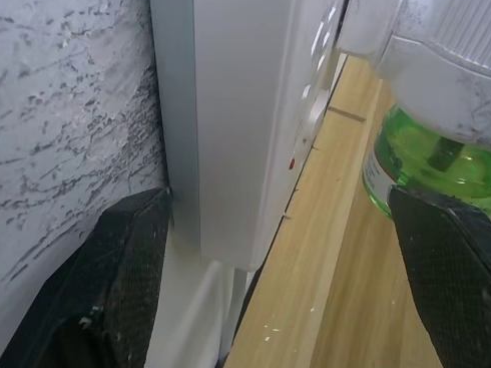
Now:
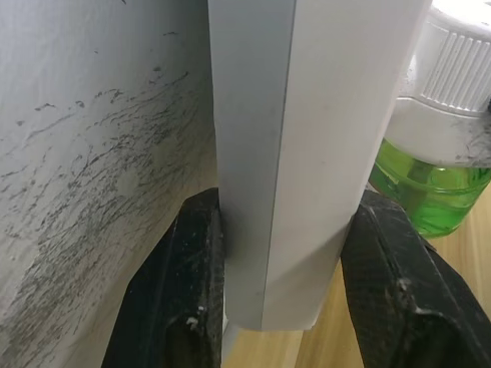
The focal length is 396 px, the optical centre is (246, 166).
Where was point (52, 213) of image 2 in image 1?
moved
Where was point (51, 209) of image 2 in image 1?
moved
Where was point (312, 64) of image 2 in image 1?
out of view
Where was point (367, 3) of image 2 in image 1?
out of view
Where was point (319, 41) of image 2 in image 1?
out of view
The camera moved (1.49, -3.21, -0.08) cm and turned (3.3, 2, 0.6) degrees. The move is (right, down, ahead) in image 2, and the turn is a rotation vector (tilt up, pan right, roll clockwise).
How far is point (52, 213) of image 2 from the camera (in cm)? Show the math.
In image 1: it moved, so can't triangulate
Estimated depth ~ 7.6 cm
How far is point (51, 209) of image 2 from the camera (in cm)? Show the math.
In image 1: it moved, so can't triangulate
Estimated depth ~ 7.5 cm
